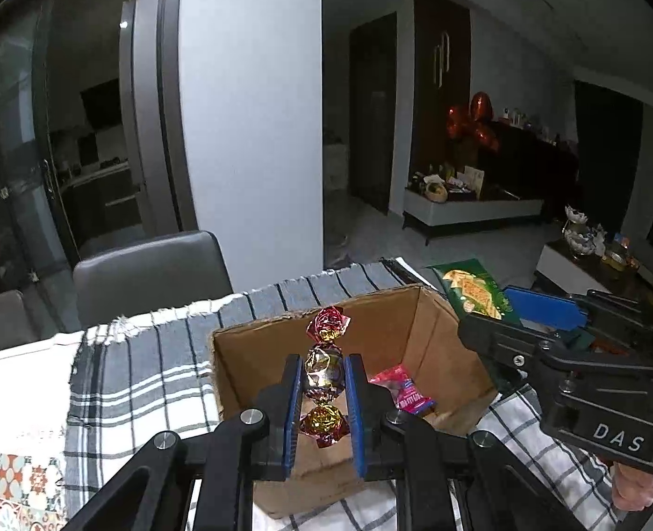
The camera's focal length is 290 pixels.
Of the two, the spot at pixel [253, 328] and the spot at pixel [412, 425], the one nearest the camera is the spot at pixel [412, 425].
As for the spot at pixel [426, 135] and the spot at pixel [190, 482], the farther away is the spot at pixel [426, 135].
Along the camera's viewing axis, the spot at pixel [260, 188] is one hundred twenty-three centimetres out.
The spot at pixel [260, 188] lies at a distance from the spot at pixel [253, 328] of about one hundred eight centimetres.
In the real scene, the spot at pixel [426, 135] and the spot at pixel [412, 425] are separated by two hundred fifty-nine centimetres, point to point.
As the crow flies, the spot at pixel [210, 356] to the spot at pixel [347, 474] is fourteen centimetres.
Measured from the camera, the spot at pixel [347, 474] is sixteen centimetres away.
